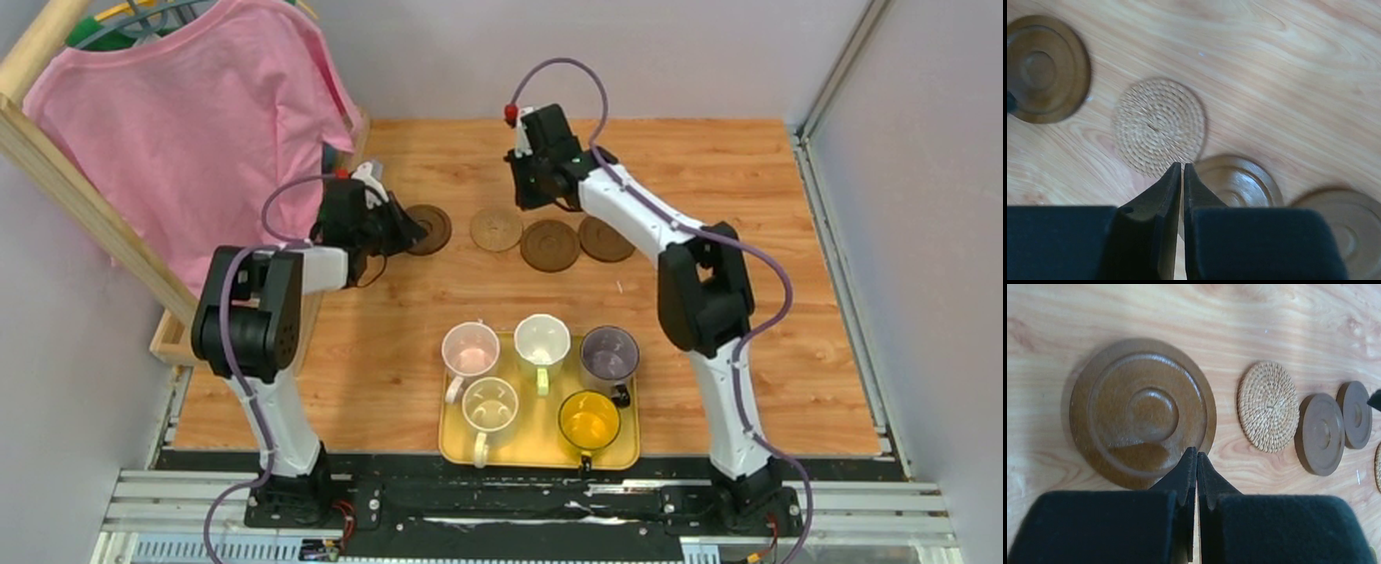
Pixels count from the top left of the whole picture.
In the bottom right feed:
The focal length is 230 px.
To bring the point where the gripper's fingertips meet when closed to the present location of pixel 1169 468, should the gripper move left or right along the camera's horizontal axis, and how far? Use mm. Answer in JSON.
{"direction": "left", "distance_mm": 20}

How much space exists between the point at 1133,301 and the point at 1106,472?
0.125 metres

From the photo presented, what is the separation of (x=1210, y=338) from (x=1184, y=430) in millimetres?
91

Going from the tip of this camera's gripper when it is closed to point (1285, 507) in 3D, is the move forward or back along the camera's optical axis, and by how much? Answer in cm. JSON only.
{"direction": "back", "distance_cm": 11.6}

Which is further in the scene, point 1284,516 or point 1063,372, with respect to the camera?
point 1063,372

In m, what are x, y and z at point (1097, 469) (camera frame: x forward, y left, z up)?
(0.144, 0.063, -0.028)

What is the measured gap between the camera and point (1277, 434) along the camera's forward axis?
0.819 ft

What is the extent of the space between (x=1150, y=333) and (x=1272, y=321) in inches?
6.15

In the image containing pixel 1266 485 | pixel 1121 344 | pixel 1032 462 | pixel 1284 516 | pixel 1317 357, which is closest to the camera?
pixel 1284 516

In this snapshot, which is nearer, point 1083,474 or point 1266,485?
point 1083,474

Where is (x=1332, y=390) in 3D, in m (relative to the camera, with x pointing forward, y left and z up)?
(0.334, -0.199, 0.052)

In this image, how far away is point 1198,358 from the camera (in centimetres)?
20.0

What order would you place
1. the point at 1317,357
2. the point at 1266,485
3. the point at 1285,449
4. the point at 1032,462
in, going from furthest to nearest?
the point at 1317,357, the point at 1285,449, the point at 1266,485, the point at 1032,462

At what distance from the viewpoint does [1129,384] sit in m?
0.156

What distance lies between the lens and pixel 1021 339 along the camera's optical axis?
0.425 ft

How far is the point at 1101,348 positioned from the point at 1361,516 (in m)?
0.453

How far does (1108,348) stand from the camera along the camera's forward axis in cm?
14.8

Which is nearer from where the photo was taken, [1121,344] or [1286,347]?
[1121,344]

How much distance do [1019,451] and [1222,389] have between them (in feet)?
0.520

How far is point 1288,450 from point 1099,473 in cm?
21.1

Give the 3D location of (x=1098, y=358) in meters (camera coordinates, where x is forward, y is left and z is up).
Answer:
(0.144, 0.063, 0.043)

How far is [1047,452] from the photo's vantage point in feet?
0.443

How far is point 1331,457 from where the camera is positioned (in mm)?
307

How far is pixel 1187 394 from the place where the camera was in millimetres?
181

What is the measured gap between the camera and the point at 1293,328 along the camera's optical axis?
282 mm

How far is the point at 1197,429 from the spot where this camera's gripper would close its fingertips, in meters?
0.039

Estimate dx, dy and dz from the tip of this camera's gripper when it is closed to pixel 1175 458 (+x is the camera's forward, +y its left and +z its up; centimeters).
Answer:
(2.4, 1.6, -0.6)
